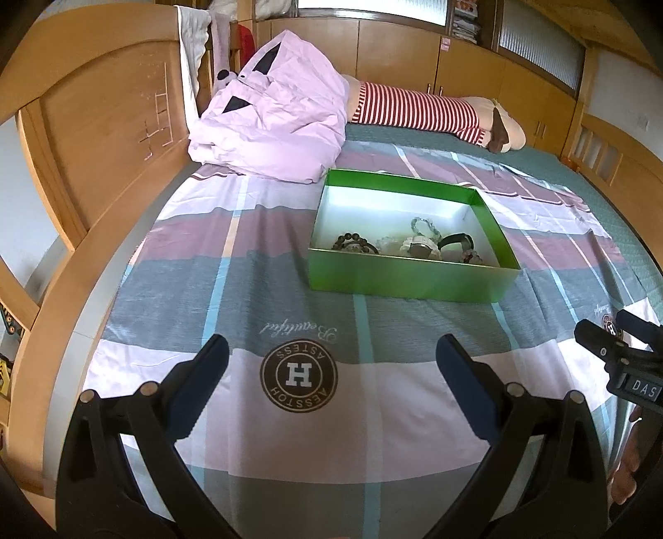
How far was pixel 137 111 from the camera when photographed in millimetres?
314

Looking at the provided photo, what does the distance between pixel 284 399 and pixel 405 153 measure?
26.52 inches

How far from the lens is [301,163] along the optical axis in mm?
468

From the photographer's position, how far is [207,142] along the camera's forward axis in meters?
0.424

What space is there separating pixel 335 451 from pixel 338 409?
1.77 inches

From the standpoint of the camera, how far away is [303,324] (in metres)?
0.289

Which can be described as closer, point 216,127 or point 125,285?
point 125,285

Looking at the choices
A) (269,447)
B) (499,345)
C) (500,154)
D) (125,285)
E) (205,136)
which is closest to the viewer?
(269,447)

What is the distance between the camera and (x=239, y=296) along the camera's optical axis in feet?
1.017

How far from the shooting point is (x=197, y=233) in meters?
0.395

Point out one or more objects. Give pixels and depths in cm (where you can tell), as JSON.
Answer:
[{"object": "pale bead bracelet", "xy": [425, 227]}, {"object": "dark bead bracelet", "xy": [352, 240]}, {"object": "black watch", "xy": [456, 238], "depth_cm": 38.2}, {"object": "green box", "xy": [410, 280], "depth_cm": 29.4}, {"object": "crumpled pink quilt", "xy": [274, 125], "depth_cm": 51.0}, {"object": "wooden headboard", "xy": [100, 137]}]

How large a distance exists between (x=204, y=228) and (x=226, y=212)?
0.056m

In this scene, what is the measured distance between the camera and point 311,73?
0.570 meters

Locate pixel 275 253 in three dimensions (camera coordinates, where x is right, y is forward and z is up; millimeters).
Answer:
(-82, 365, 15)

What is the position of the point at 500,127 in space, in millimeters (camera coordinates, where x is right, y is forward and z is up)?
(694, 767, 558)

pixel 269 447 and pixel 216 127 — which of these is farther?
pixel 216 127

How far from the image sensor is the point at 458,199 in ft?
1.378

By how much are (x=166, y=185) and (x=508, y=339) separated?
2.281 ft
